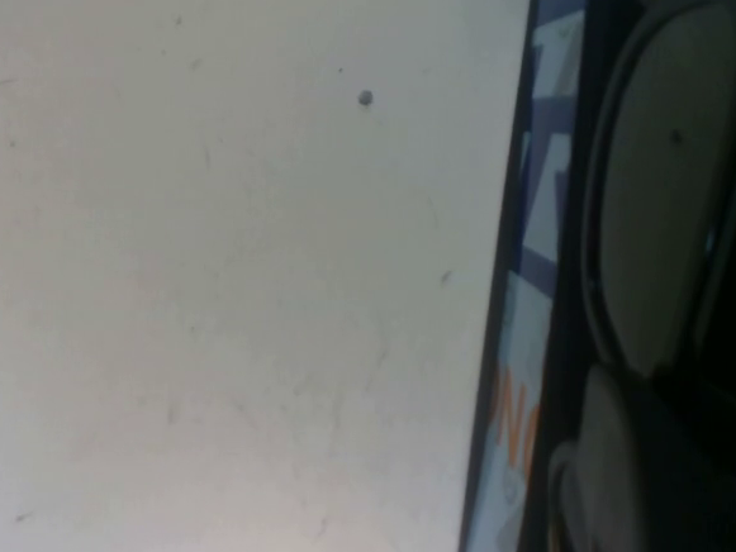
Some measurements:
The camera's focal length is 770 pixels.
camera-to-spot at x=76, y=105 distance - 17.6 centimeters
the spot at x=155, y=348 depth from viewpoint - 18.4 centimeters
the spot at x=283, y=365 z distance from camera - 18.6 centimeters
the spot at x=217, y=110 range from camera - 17.7 centimeters
